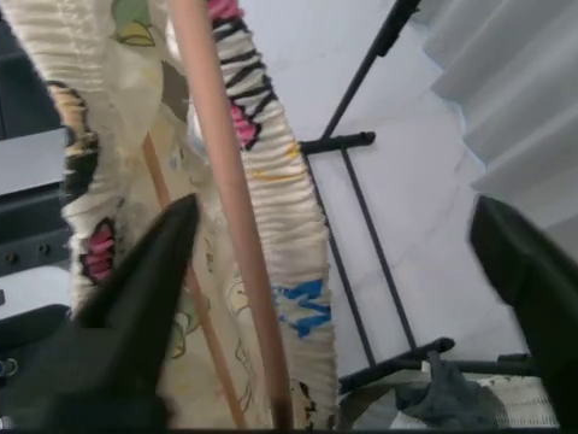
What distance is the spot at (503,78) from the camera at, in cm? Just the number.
126.3
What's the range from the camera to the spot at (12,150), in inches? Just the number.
13.3
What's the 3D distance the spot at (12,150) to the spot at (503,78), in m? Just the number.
1.391
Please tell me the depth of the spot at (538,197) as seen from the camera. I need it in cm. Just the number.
122.9
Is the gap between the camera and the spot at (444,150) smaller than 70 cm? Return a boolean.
false
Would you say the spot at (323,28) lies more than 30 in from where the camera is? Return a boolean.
true
